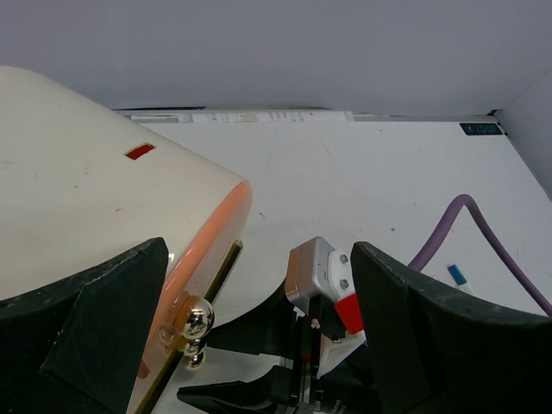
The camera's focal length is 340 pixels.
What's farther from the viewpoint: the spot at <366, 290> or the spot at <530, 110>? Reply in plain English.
The spot at <530, 110>, I'd say.
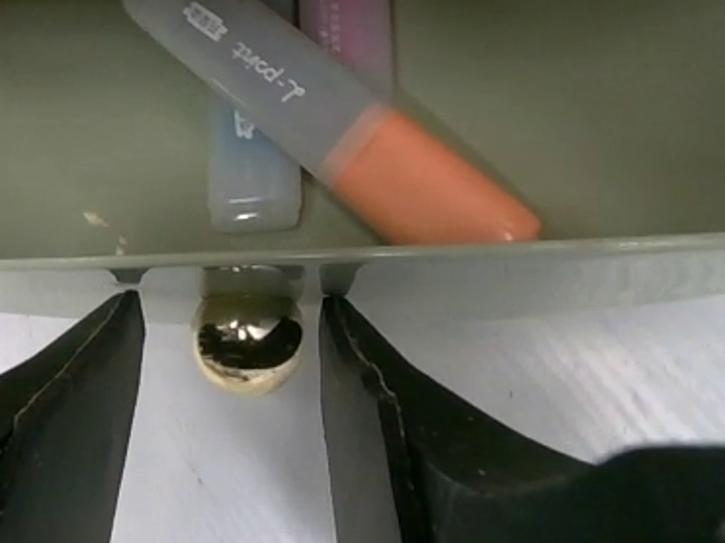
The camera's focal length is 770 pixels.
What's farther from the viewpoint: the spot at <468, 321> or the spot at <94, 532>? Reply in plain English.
The spot at <468, 321>, I'd say.
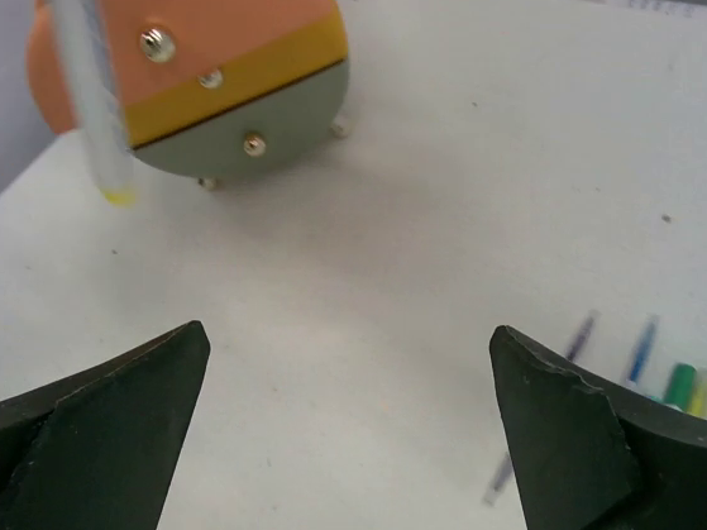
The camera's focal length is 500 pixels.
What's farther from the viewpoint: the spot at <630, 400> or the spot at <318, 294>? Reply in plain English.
The spot at <318, 294>, I'd say.
